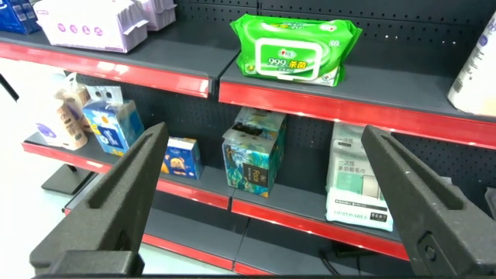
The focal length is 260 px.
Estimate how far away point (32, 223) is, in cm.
117.1
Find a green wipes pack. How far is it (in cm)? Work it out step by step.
Pixel: (295, 46)
Opposite edges: (240, 48), (348, 53)
Span in pixels = √((348 − 240)² + (53 − 48)²) = 108 px
Real span ≈ 18.4 cm
Distance from the camera = focal length × real span / span in pixels = 260 × 18.4 / 108 = 44.3 cm
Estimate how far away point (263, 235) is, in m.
1.040
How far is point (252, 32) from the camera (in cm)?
43.6
